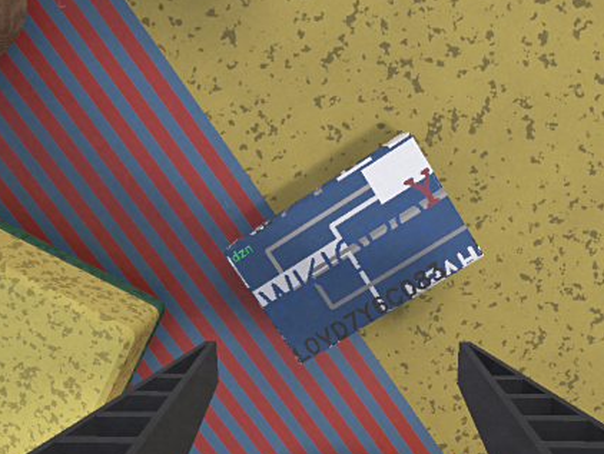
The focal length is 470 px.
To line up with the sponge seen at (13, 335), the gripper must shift left.
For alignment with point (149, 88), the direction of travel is left.
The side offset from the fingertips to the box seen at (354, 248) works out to 0.006 metres to the right.
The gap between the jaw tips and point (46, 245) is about 0.116 metres.
